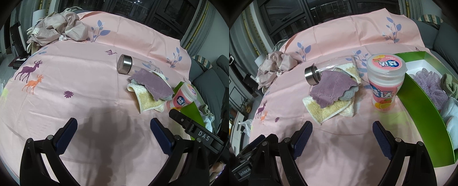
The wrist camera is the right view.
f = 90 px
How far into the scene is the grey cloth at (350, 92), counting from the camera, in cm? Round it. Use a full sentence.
Looking through the camera, the grey cloth at (350, 92) is about 16 cm away.
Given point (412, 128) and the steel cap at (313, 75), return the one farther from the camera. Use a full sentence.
Looking at point (412, 128) and the steel cap at (313, 75), the one further back is the steel cap at (313, 75).
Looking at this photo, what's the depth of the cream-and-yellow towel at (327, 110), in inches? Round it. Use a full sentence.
The range from the camera to the cream-and-yellow towel at (327, 110) is 7 in.
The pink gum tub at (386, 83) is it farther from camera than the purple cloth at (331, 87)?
Nope.
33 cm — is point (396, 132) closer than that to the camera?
Yep.
